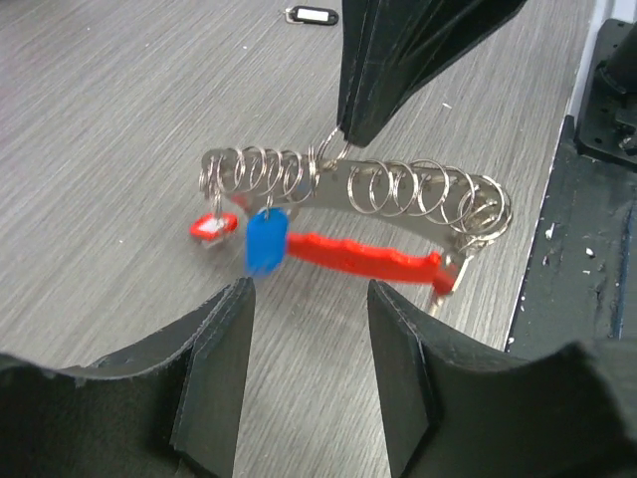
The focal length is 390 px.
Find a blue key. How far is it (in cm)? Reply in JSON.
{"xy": [266, 233], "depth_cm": 20.5}
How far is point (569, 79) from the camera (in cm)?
36.4
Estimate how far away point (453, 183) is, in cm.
14.7
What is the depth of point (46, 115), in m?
0.31
